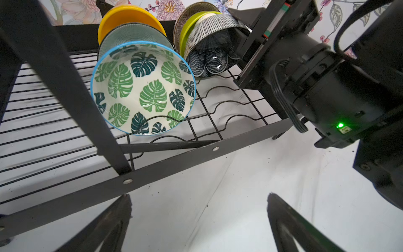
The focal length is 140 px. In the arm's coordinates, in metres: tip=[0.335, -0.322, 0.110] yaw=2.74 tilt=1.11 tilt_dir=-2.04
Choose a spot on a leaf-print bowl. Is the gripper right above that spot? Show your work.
Leaf-print bowl: at (141, 87)
Going straight down, the gripper lands at: (188, 219)
Gap right in the image ≈ -0.078 m
Gap up in the image ≈ 0.153 m
Image right, in the arm's axes = (cos(yaw), sin(yaw)) = (cos(2.74), sin(2.74)) = (-0.920, 0.391)
Image up, in the arm's axes = (-sin(yaw), cos(yaw)) = (-0.391, -0.920)
Move = gap right × image right + gap up × image up = -0.078 × (-0.920, 0.391) + 0.153 × (-0.391, -0.920) = (0.012, -0.171) m
Target = tip + move = (0.335, -0.322) + (0.012, -0.171) = (0.347, -0.493) m
Length of the move = √(0.012² + (-0.171)²) = 0.171 m
Lined up (within 0.02 m)? 0.171 ≥ 0.02, so no
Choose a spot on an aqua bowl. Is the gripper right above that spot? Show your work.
Aqua bowl: at (130, 32)
Going straight down, the gripper lands at: (188, 219)
Gap right in the image ≈ -0.087 m
Gap up in the image ≈ 0.180 m
Image right, in the arm's axes = (cos(yaw), sin(yaw)) = (cos(2.74), sin(2.74)) = (-0.920, 0.391)
Image up, in the arm's axes = (-sin(yaw), cos(yaw)) = (-0.391, -0.920)
Move = gap right × image right + gap up × image up = -0.087 × (-0.920, 0.391) + 0.180 × (-0.391, -0.920) = (0.010, -0.200) m
Target = tip + move = (0.335, -0.322) + (0.010, -0.200) = (0.345, -0.522) m
Length of the move = √(0.010² + (-0.200)²) = 0.200 m
Lined up (within 0.02 m)? 0.200 ≥ 0.02, so no
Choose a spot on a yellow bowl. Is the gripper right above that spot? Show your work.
Yellow bowl: at (128, 17)
Going straight down, the gripper lands at: (188, 219)
Gap right in the image ≈ -0.105 m
Gap up in the image ≈ 0.234 m
Image right, in the arm's axes = (cos(yaw), sin(yaw)) = (cos(2.74), sin(2.74)) = (-0.920, 0.391)
Image up, in the arm's axes = (-sin(yaw), cos(yaw)) = (-0.391, -0.920)
Move = gap right × image right + gap up × image up = -0.105 × (-0.920, 0.391) + 0.234 × (-0.391, -0.920) = (0.005, -0.256) m
Target = tip + move = (0.335, -0.322) + (0.005, -0.256) = (0.340, -0.578) m
Length of the move = √(0.005² + (-0.256)²) = 0.256 m
Lined up (within 0.02 m)? 0.256 ≥ 0.02, so no
